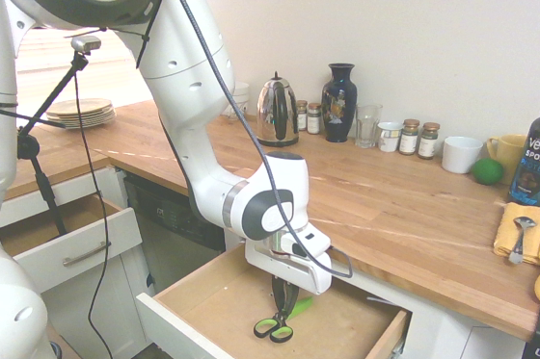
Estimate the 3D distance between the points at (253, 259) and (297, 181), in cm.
22.8
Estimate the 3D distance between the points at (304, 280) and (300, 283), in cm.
1.4
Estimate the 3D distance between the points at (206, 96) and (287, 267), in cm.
37.9
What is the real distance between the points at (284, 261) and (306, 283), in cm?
6.1
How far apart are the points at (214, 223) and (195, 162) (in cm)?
11.1
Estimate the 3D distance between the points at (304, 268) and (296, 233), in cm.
7.1
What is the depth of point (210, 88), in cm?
43.6
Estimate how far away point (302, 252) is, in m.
0.660
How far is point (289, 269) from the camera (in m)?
0.720
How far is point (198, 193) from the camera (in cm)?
63.2
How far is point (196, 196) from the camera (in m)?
0.637
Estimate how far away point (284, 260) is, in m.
0.724
